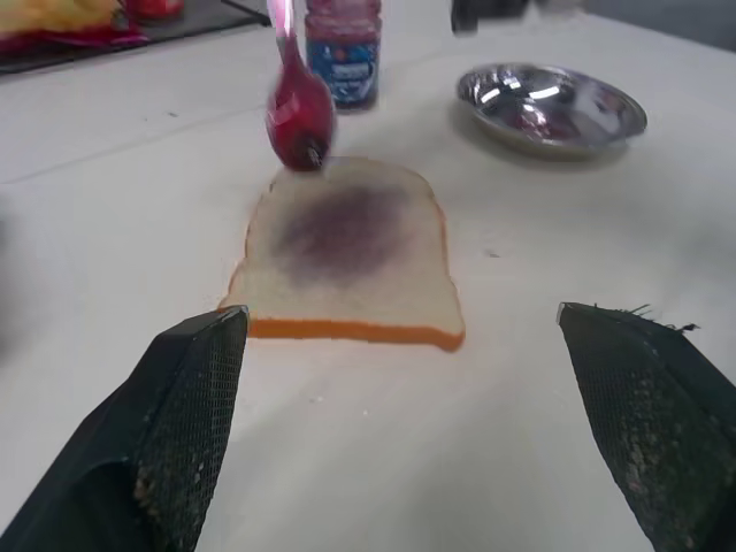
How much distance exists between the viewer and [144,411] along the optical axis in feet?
0.20

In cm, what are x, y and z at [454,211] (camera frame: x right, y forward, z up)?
(5.4, 27.4, 4.2)

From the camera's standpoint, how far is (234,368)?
94 millimetres

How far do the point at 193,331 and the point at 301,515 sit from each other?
0.10m

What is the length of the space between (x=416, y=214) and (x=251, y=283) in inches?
3.88

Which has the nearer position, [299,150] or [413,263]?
[299,150]

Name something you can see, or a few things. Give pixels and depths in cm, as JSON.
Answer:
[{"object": "slice", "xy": [358, 259], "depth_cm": 22.1}, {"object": "spoon bowl", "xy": [300, 115], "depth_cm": 16.0}]

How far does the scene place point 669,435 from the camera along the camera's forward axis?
0.07 m

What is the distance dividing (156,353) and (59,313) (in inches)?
6.50

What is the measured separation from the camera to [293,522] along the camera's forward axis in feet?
0.48

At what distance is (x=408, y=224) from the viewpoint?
0.24 meters

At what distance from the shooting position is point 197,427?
0.07 meters

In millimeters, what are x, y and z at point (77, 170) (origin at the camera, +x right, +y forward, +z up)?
(-179, 281, 69)

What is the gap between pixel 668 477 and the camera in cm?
6.6

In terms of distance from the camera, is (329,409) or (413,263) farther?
(413,263)

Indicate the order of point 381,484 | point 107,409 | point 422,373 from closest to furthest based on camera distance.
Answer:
point 107,409, point 381,484, point 422,373

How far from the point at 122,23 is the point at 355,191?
1.082 feet

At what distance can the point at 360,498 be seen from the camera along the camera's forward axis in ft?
0.50
